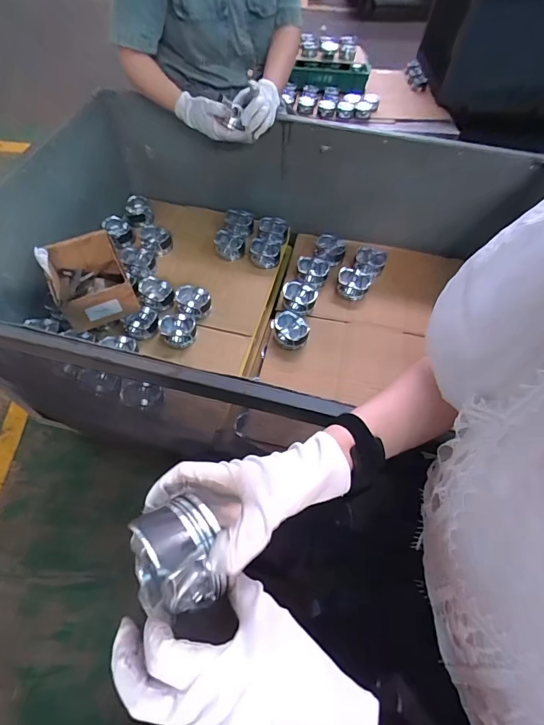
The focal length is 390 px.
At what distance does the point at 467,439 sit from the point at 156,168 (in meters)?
1.060

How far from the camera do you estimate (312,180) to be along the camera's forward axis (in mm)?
1022

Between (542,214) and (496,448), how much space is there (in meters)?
0.166

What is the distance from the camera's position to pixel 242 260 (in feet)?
3.420

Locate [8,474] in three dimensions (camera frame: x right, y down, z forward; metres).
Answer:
(-0.749, 0.320, 1.101)

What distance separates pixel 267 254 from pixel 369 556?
2.480ft

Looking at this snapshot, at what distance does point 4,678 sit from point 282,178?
4.418ft

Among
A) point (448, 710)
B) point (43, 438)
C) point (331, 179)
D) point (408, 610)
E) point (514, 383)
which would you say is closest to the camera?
point (514, 383)

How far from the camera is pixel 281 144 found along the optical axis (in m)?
0.923

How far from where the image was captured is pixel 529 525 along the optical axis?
0.794 ft

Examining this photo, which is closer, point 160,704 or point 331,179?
point 160,704

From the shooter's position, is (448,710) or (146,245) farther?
(146,245)

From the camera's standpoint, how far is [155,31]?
80.0 cm

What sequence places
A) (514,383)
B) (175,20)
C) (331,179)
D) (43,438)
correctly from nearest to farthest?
1. (514,383)
2. (175,20)
3. (331,179)
4. (43,438)

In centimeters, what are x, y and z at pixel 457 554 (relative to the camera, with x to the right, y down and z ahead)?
(14.3, 14.7, 29.8)

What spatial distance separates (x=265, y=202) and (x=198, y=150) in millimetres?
232

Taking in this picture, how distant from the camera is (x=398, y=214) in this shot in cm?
95.8

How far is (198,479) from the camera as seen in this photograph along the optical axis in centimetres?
31.3

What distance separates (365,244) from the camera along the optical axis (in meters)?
1.053

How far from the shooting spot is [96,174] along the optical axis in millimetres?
1083

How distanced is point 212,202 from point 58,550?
1036 millimetres

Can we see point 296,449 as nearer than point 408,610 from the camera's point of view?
Yes

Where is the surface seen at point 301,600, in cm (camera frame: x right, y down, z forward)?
(4.5, 36.2, 59.0)
